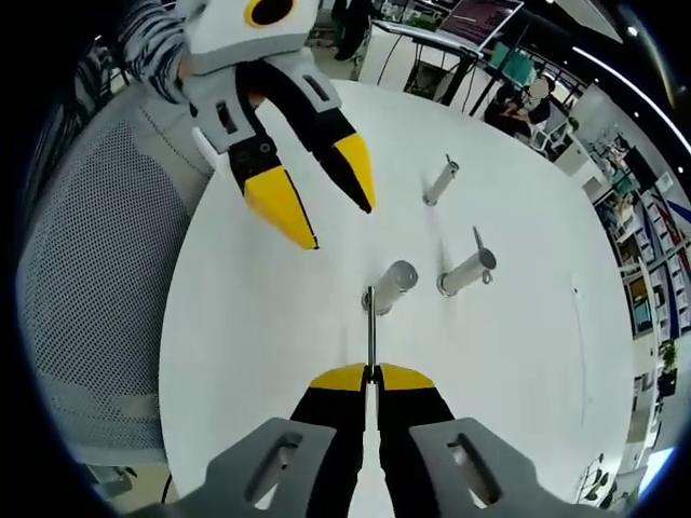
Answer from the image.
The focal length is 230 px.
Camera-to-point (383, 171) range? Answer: 26.8 cm
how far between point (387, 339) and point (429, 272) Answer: 8.0 cm
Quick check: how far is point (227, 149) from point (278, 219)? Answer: 4.5 cm
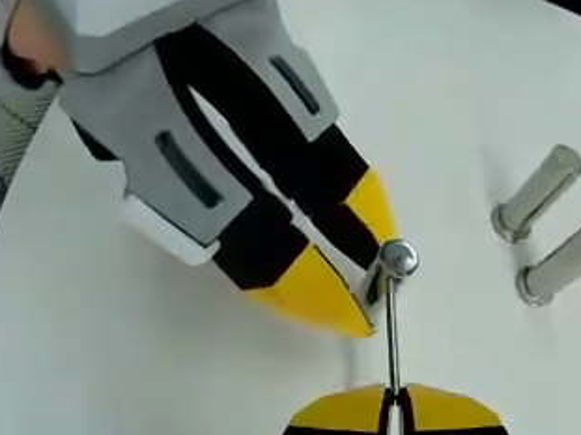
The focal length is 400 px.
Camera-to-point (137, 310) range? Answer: 16.8 cm
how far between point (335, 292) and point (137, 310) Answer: 9.6 cm
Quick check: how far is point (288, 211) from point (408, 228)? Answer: 9.8 cm
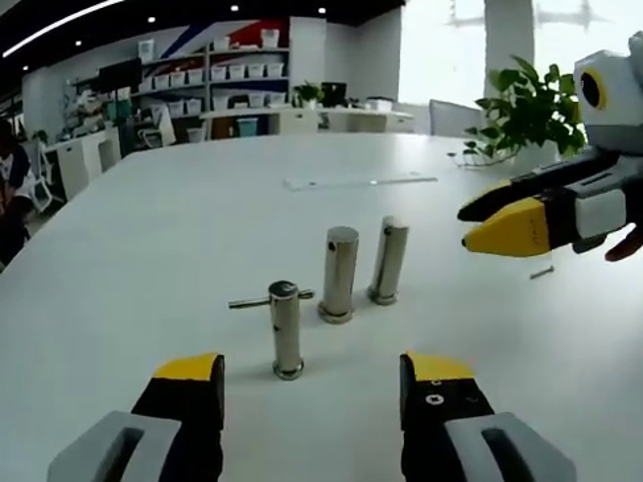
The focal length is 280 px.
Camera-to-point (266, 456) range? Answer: 10.3 cm
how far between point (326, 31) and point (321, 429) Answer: 623.0 cm
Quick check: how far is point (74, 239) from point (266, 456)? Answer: 36.0 cm
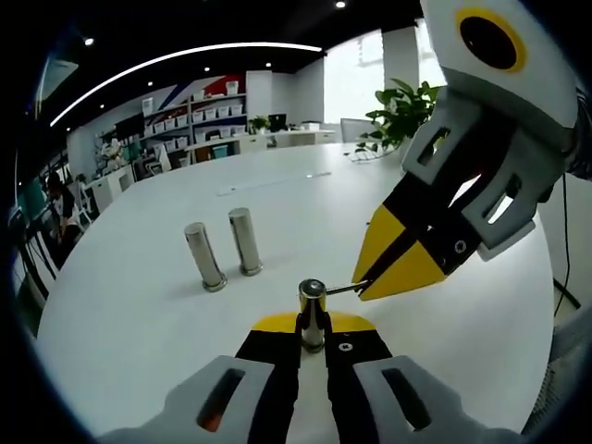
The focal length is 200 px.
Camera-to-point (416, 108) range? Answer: 53.0 cm
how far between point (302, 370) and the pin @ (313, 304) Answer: 5.8 cm
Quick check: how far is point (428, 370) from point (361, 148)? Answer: 65.1 cm
